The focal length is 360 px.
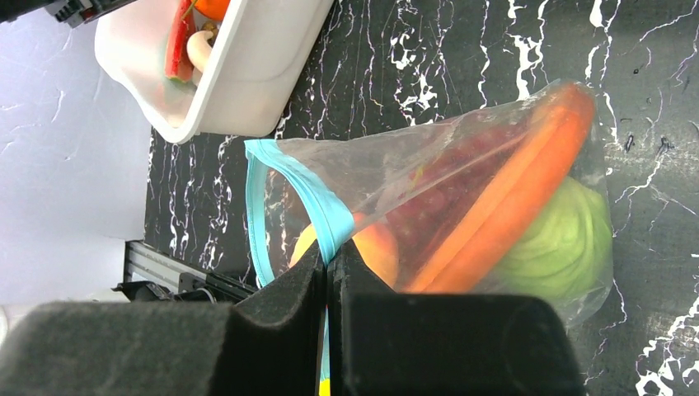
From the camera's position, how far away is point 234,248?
571 mm

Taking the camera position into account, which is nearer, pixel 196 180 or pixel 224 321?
pixel 224 321

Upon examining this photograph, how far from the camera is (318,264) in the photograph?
0.392 feet

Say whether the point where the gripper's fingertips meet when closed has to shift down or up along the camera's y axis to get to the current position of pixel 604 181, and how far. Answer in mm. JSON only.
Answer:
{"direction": "up", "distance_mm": 34}

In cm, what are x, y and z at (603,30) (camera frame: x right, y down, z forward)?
(21.2, -14.2, 29.5)

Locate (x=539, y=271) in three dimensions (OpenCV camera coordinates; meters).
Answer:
(0.129, 0.048, 0.242)

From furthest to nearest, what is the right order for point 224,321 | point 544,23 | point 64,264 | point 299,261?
point 64,264
point 544,23
point 299,261
point 224,321

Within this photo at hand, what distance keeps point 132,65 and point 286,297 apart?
58.8cm

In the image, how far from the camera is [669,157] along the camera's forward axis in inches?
10.62

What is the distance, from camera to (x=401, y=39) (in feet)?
1.325

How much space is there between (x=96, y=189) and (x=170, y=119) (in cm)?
41.2

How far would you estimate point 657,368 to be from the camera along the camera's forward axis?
0.893 ft

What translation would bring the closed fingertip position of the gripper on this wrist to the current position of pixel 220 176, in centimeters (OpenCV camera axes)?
(-20.7, -5.8, 44.5)

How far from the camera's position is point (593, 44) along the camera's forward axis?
0.980 ft

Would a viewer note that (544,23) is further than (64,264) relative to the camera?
No

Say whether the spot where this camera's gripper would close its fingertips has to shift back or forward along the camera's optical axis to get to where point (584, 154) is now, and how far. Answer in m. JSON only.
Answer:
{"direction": "forward", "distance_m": 0.147}

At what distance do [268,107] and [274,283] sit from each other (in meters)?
0.413

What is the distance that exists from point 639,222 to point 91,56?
2.863ft

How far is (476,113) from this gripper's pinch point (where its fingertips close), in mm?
258

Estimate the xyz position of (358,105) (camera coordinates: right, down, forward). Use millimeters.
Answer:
(11, -117, 435)

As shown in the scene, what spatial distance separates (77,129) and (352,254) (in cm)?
77.0

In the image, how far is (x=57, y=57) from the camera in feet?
2.078

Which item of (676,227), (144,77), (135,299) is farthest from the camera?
(144,77)

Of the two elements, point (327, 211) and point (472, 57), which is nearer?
point (327, 211)

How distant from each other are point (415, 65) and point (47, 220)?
714 mm

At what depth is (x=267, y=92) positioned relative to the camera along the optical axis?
454mm

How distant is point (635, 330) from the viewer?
0.918 feet
